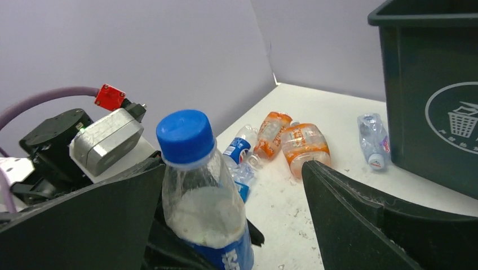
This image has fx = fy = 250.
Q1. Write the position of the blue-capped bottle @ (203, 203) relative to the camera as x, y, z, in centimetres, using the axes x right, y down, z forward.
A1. (-2.2, 4.5, 15.7)

